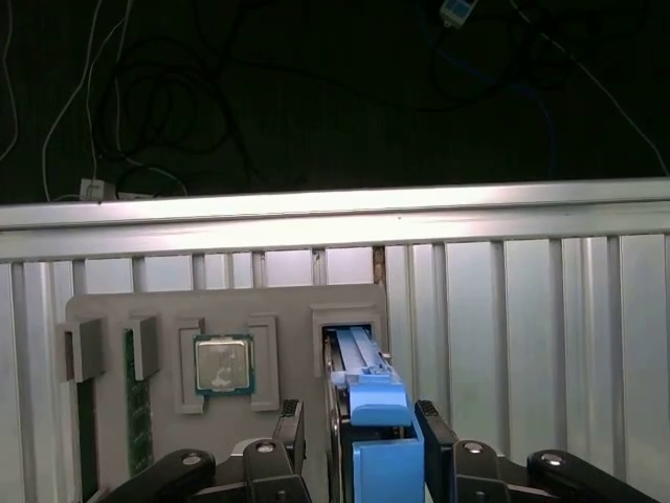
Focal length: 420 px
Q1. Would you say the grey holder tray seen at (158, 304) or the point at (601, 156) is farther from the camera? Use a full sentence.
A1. Looking at the grey holder tray seen at (158, 304) and the point at (601, 156), the one further back is the point at (601, 156).

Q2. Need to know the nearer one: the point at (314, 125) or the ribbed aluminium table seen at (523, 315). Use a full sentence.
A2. In the depth comparison of the point at (314, 125) and the ribbed aluminium table seen at (523, 315), the closer one is the ribbed aluminium table seen at (523, 315).

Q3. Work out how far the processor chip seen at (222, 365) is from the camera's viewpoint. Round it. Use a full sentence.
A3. The depth of the processor chip seen at (222, 365) is 25 cm.

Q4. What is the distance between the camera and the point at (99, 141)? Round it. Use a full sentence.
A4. The distance from the camera to the point at (99, 141) is 109 cm.

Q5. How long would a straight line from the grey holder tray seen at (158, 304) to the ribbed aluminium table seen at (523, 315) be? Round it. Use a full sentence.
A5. The straight-line distance between the grey holder tray seen at (158, 304) and the ribbed aluminium table seen at (523, 315) is 24 cm.

